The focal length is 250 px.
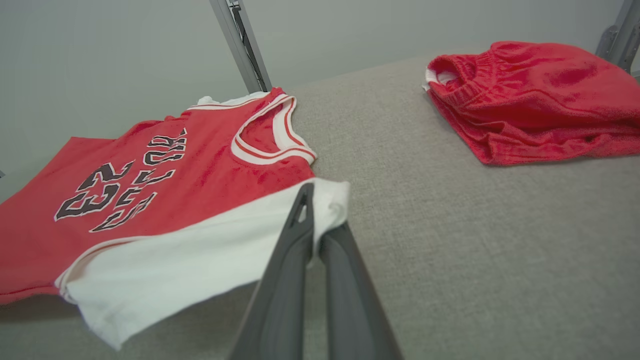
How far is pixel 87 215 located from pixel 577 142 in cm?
42.2

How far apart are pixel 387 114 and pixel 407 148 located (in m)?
0.062

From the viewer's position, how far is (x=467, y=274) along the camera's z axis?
0.131m

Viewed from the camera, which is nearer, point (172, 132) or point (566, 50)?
point (566, 50)

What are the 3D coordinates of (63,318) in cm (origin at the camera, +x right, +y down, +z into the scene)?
(-18.1, 10.0, 16.3)

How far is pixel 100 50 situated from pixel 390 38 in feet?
2.450

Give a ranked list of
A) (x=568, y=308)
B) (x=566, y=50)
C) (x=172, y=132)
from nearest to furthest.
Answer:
(x=568, y=308), (x=566, y=50), (x=172, y=132)

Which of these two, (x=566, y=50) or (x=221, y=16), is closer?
(x=566, y=50)

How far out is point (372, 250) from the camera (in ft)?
0.499

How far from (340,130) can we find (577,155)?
185mm

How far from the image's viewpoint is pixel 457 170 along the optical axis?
18.3cm

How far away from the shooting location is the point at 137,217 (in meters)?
0.210

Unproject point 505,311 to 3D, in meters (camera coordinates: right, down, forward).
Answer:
(0.091, 0.066, 0.116)

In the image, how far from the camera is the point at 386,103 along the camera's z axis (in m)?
0.276

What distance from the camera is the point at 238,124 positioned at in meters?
0.305

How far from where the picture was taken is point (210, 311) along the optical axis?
0.146 meters

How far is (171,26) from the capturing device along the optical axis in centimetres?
59.0

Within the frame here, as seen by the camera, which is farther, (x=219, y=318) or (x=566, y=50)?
(x=566, y=50)

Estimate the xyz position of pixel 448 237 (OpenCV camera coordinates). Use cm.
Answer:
(7.9, 3.6, 14.8)

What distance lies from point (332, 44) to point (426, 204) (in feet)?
1.968

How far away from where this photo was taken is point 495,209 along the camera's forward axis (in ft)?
0.505

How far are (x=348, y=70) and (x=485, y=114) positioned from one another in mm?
558

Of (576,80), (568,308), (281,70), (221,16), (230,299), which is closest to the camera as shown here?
(568,308)
